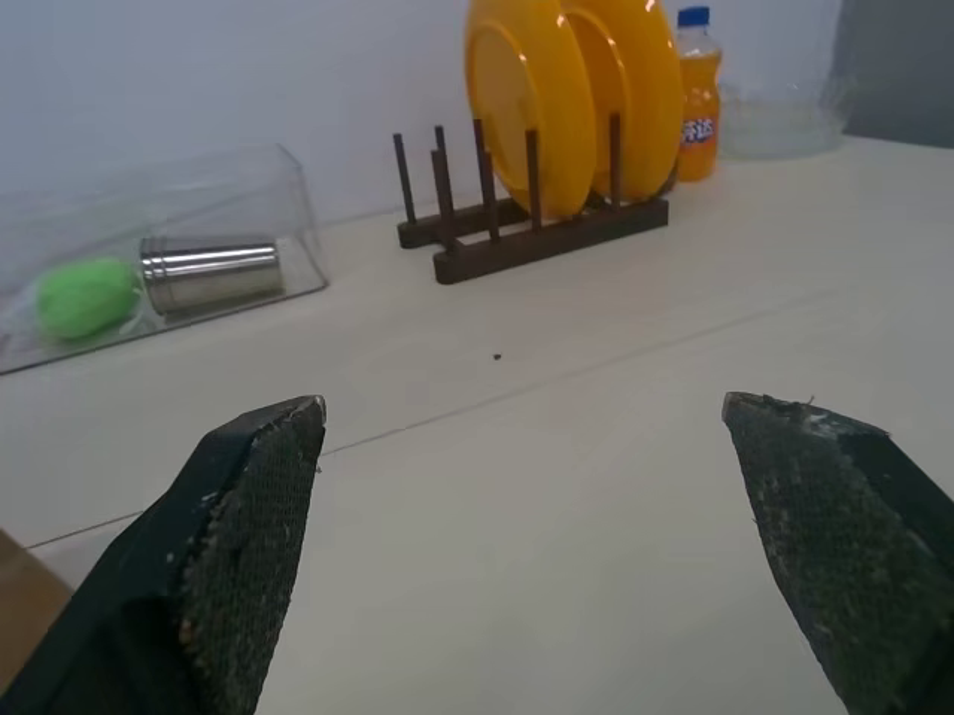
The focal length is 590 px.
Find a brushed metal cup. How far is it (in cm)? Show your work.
Location: (209, 274)
Endpoints: (144, 280), (283, 276)
Apparent size = sqrt((283 - 144)^2 + (280 - 276)^2) = 139 px
Physical size ≈ 9.8 cm
Distance = focal length * physical size / apparent size = 590 * 9.8 / 139 = 41.6 cm
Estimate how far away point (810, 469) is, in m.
0.077
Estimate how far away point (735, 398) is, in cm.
10.0
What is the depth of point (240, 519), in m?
0.068
